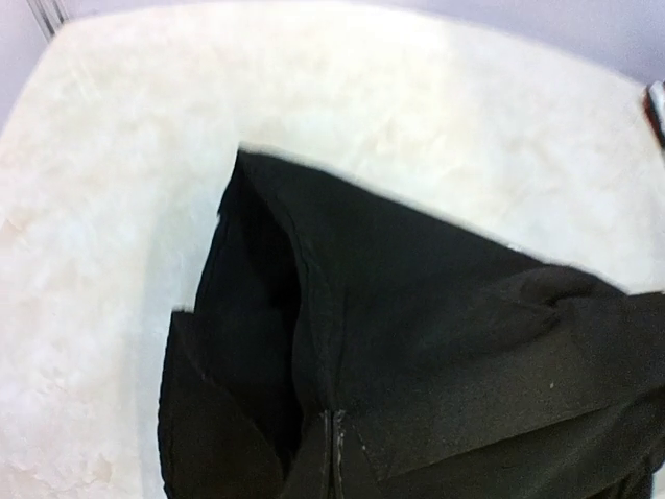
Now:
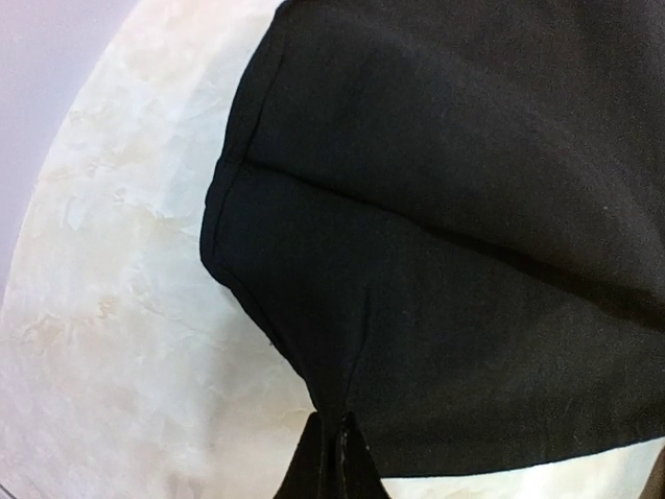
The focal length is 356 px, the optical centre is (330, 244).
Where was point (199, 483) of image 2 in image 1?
out of view
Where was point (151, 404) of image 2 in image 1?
out of view
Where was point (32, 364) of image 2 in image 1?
out of view
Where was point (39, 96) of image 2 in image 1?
out of view
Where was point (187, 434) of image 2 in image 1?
out of view
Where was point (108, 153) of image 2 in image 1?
out of view
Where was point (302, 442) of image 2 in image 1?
on the gripper
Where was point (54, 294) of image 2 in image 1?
out of view
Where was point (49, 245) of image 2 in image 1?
out of view
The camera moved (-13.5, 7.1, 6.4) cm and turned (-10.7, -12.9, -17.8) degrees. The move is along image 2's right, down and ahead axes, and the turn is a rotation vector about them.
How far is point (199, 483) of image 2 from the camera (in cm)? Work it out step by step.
Match in image 1: out of view, so can't triangulate
Depth ≈ 13.7 cm
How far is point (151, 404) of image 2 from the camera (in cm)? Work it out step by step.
Match in image 1: out of view, so can't triangulate
Depth ≈ 14.4 cm
